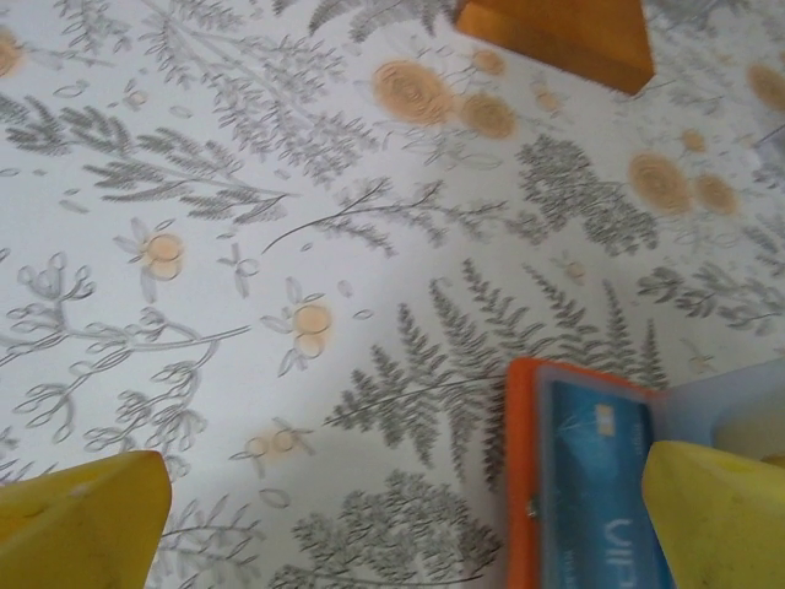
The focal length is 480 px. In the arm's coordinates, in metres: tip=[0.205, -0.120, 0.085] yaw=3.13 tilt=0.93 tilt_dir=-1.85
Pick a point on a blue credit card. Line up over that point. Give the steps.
Blue credit card: pixel (606, 540)
Where the gripper would land: (331, 487)
Offset right in the image ≈ 0.089 m
Offset up in the image ≈ -0.017 m
Image right, in the arm's axes = (cos(yaw), sin(yaw)) = (cos(3.13), sin(3.13)) = (-1.000, 0.012)
Image up, in the arm's axes = (-sin(yaw), cos(yaw)) = (-0.012, -1.000)
Move = offset right * image right + offset up * image up = 0.089 * (-1.000, 0.012) + (-0.017) * (-0.012, -1.000) = (-0.089, 0.018) m
Goal = tip + move = (0.205, -0.120) + (-0.089, 0.018) = (0.116, -0.102) m
Distance to move = sqrt((-0.089)^2 + 0.018^2) = 0.091 m
Lined up to begin with (within 0.02 m)? 0.091 >= 0.02, so no
